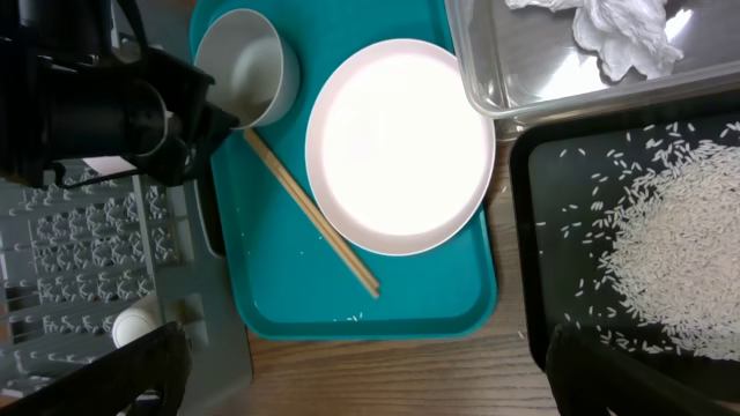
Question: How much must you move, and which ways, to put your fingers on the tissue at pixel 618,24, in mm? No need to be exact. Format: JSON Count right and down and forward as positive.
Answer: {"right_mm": 152, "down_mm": -78, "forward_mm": 182}

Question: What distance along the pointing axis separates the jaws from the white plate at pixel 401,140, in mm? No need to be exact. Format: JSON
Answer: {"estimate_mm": 270}

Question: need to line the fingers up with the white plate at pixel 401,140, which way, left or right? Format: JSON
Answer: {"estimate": "right"}

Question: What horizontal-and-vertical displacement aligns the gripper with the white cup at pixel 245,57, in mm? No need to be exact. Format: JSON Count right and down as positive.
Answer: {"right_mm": -141, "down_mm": -49}

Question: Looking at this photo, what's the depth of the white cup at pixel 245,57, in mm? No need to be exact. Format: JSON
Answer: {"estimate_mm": 425}

